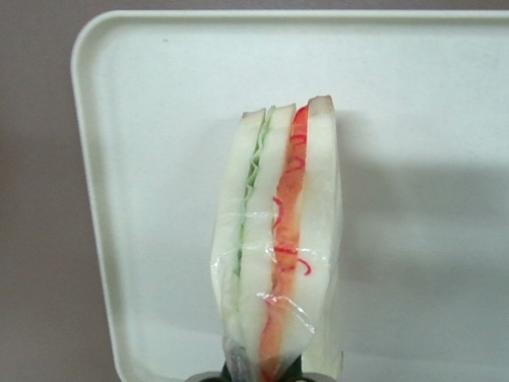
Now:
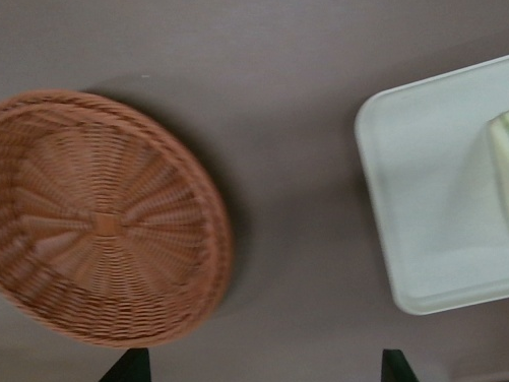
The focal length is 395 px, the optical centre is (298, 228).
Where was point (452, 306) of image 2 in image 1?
out of view
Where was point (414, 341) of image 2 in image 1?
out of view
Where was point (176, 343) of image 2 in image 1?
out of view
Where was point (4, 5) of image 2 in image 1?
out of view
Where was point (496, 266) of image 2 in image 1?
hidden
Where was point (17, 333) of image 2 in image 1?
out of view
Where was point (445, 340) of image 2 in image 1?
out of view
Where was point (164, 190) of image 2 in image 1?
out of view
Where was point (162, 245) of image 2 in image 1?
out of view
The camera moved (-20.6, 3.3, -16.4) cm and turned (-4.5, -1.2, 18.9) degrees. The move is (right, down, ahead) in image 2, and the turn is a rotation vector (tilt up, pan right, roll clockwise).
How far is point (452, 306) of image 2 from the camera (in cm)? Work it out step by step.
Match in image 1: out of view, so can't triangulate
Depth by eye ~ 47.1 cm
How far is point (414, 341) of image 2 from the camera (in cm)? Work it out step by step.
Match in image 1: out of view, so can't triangulate
Depth by eye ~ 50.7 cm
